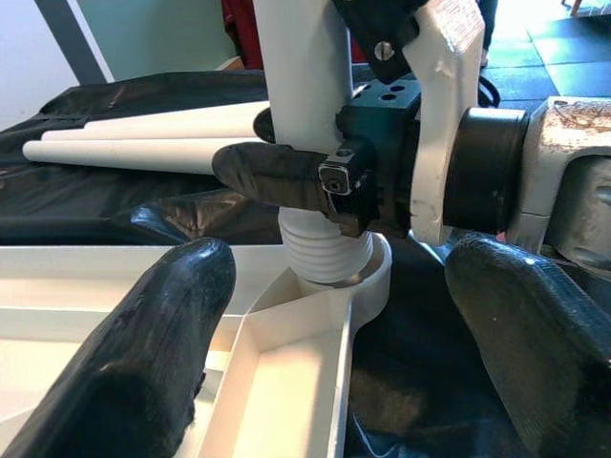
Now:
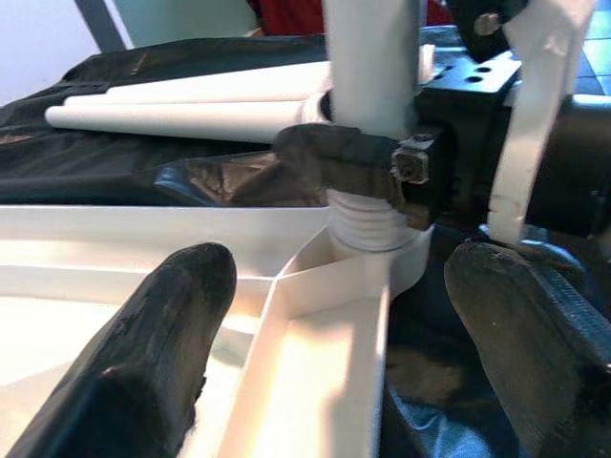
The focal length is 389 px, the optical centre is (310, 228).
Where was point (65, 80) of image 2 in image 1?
[42, 113]
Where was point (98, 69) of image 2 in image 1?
[76, 102]
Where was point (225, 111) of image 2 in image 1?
[200, 146]
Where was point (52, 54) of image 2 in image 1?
[30, 88]
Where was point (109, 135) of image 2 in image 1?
[86, 169]
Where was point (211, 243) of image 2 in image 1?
on the gripper
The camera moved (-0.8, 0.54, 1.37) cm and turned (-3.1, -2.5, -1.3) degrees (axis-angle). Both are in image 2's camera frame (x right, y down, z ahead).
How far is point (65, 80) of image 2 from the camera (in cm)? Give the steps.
In image 1: (42, 113)
Lens distortion: small
Corrected for the turn = (42, 113) rotated by (3.1, 2.5, 1.3) degrees = (65, 88)
Shift in y = 88 - 80 = 8 px, too small to triangulate
Depth by eye ≈ 51.5 cm
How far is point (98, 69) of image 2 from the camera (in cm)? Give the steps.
In image 1: (76, 102)
Lens distortion: small
Corrected for the turn = (76, 102) rotated by (3.1, 2.5, 1.3) degrees = (97, 77)
Shift in y = 77 - 69 = 8 px, too small to triangulate
Depth by eye ≈ 51.7 cm
